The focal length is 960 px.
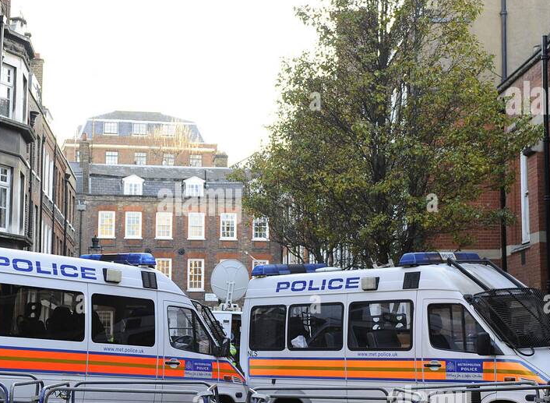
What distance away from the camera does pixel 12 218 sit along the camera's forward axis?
28774mm

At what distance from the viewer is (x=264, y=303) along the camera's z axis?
1549 centimetres

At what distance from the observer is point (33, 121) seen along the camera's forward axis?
33.3m

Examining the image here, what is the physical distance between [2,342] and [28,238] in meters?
17.8

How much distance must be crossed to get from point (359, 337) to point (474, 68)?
9128 millimetres

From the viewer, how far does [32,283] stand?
12.6m

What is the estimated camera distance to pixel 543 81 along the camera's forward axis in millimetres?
20893

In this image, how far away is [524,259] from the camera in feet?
72.6

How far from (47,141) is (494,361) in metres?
31.8

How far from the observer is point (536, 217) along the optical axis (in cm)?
2120

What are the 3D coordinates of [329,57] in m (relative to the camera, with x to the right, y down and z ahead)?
(1.13, -3.03, 20.49)

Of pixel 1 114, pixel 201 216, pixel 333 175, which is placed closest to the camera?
pixel 333 175

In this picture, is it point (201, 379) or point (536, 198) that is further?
point (536, 198)

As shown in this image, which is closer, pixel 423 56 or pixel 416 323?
pixel 416 323

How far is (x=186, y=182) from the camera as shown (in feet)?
218

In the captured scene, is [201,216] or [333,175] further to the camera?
[201,216]

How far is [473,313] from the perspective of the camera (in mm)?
12774

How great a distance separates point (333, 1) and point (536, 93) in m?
4.95

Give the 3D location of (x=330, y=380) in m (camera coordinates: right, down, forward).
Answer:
(0.82, 2.65, 14.19)

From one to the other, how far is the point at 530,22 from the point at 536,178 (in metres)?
7.05

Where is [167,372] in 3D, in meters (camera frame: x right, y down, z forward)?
(-1.61, 2.55, 14.16)

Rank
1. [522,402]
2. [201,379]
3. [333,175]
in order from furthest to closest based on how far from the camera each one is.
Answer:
[333,175] > [201,379] > [522,402]

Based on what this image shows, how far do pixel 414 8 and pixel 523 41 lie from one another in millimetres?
7348
